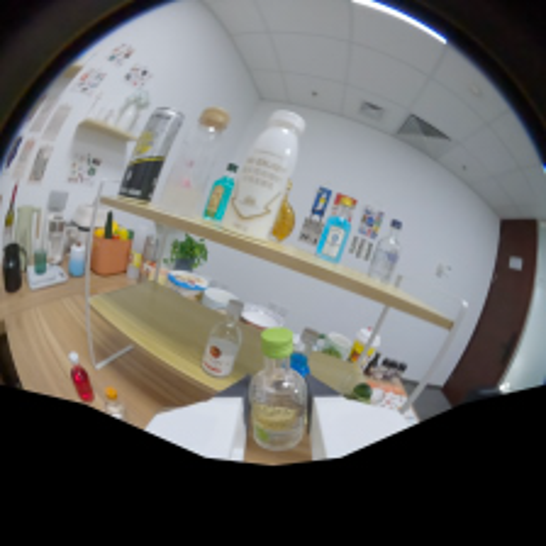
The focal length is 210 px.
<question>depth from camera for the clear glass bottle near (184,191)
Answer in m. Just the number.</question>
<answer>0.211</answer>
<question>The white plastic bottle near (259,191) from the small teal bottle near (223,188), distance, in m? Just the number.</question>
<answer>0.150</answer>
